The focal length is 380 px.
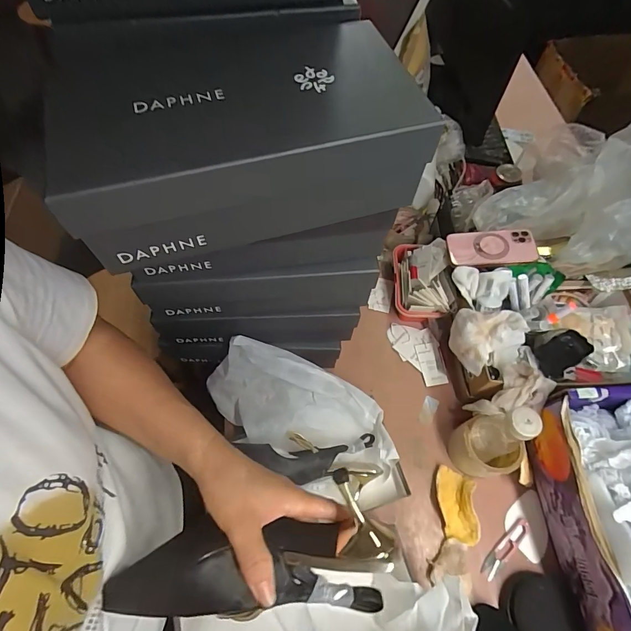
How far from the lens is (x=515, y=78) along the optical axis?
0.951 meters

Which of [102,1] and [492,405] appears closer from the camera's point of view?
[102,1]

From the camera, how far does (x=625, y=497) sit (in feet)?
1.535

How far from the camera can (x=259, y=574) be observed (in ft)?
0.923

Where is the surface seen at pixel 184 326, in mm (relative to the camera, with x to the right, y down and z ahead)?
(-191, 16, 550)

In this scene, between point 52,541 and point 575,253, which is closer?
point 52,541

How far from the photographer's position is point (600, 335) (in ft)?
2.199

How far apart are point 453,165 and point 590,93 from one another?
111.5cm

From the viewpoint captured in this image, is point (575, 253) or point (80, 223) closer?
point (80, 223)

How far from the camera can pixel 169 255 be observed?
0.334 metres

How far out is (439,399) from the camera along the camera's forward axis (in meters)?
0.677

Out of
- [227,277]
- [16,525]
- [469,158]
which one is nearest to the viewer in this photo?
[16,525]

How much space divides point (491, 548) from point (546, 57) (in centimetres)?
190.4

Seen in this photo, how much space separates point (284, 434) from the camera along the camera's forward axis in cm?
60.5

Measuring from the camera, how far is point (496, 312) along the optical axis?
602 mm

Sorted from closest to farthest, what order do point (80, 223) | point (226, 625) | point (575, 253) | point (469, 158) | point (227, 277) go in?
point (80, 223) < point (227, 277) < point (226, 625) < point (575, 253) < point (469, 158)

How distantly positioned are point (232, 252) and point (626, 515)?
0.563 meters

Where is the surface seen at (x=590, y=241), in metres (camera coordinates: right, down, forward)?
(0.447, -0.121, 0.614)

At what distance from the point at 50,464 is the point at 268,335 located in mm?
357

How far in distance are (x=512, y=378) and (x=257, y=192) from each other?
0.485m

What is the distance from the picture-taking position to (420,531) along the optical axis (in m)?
0.580

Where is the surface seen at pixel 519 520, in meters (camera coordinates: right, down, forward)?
(0.316, 0.317, 0.586)

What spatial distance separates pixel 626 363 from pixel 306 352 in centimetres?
55.2
